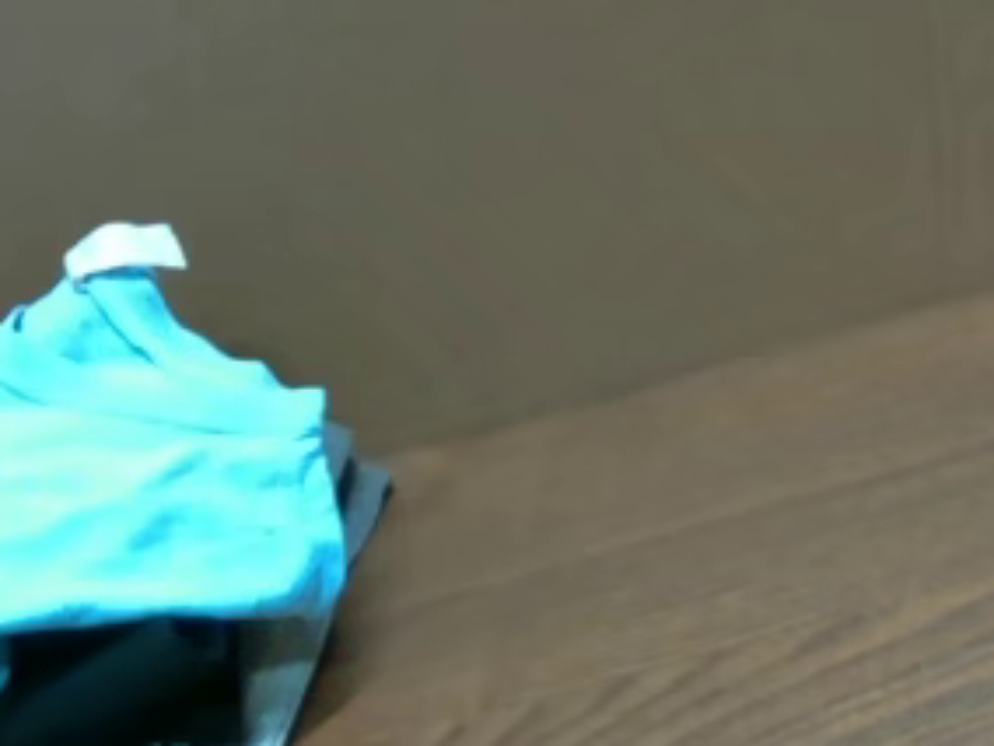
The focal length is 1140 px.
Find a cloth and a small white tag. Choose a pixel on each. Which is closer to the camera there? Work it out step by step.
Cloth: at (68, 481), depth ≈ 38.7 cm
Small white tag: at (113, 246), depth ≈ 45.6 cm
Compare the depths: 38.7 < 45.6
Closer: cloth
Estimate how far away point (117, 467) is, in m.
0.393
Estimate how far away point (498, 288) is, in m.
0.578
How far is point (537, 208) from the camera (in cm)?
55.9
